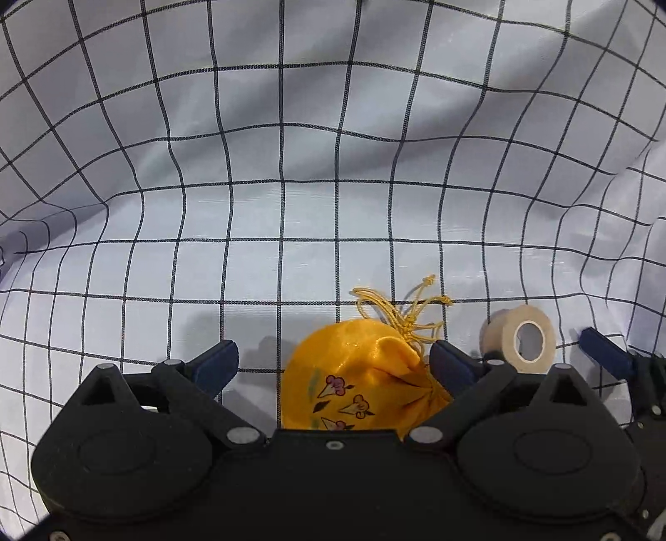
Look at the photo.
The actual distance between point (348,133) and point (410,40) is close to 7 cm.
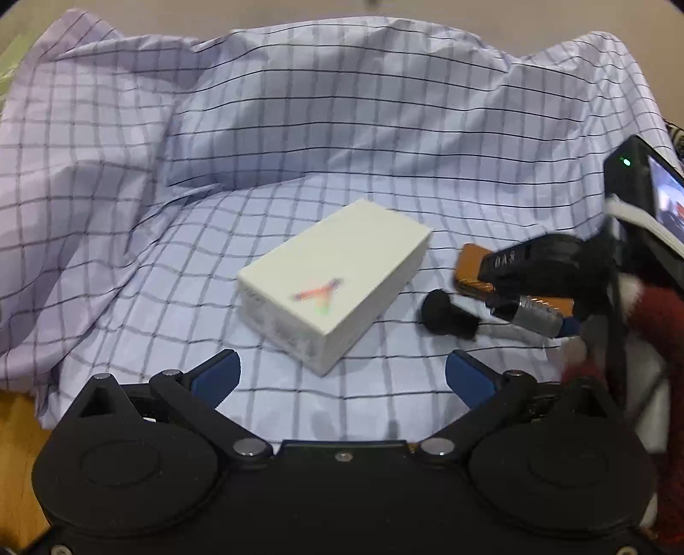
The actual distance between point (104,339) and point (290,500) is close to 28 cm.
